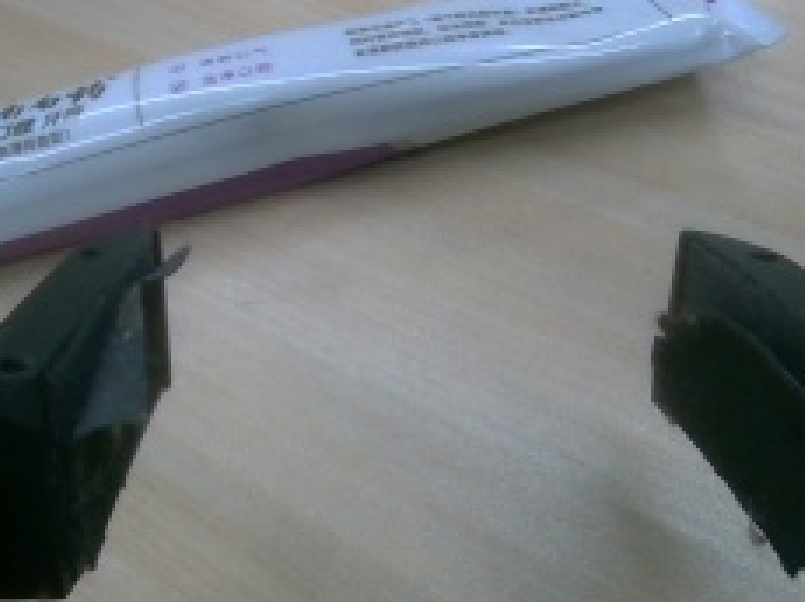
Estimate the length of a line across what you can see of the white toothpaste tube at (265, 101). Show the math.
True size: about 3.0 cm
Edges: (249, 40), (289, 185)
Apparent size = sqrt((289 - 249)^2 + (185 - 40)^2) = 150 px
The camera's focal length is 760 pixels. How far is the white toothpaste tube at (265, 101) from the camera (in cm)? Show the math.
Distance = focal length * true size / apparent size = 760 * 3.0 / 150 = 15.2 cm
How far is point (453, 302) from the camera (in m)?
0.15
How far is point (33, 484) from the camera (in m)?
0.07
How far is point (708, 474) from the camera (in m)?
0.12
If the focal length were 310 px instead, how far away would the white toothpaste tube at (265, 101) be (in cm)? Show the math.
Distance = focal length * true size / apparent size = 310 * 3.0 / 150 = 6.2 cm
